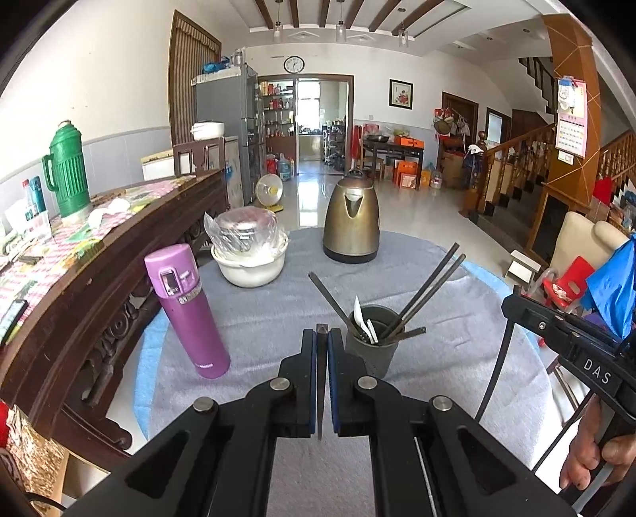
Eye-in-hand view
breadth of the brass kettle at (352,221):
13.8 cm
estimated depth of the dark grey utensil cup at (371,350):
29.7 cm
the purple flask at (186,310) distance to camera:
26.6 cm
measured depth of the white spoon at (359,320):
32.5 cm
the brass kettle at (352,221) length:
24.2 cm
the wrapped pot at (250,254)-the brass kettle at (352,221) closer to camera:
The wrapped pot
